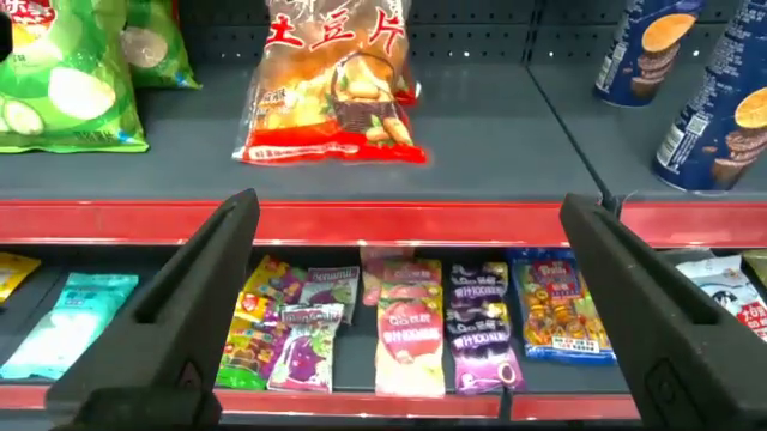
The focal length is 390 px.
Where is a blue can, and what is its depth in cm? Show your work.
Position in the image: (659, 19)
Edge pixels: (616, 32), (674, 61)
Size in pixels = sqrt((674 - 616)**2 + (61 - 32)**2) = 65 px
Actual size ~ 6.6 cm
Depth = focal length * actual size / size in pixels = 390 * 6.6 / 65 = 39.6 cm
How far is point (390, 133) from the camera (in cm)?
36.3
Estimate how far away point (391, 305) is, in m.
0.679
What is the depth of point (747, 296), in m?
0.695
